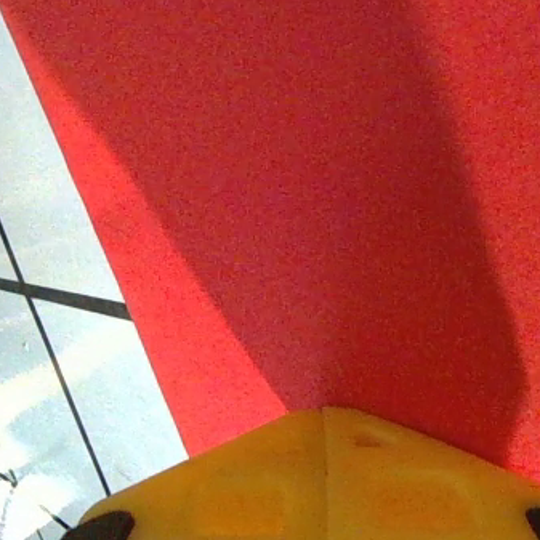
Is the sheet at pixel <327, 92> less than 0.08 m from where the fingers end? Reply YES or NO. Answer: YES
